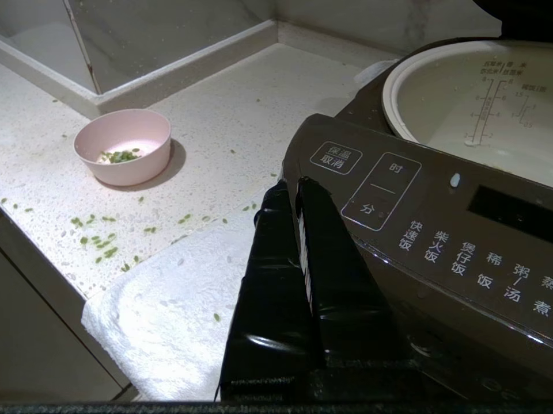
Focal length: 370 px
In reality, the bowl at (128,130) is 12 centimetres wide.
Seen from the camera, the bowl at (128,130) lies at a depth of 51 centimetres.
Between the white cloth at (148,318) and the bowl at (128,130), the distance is 28 centimetres.
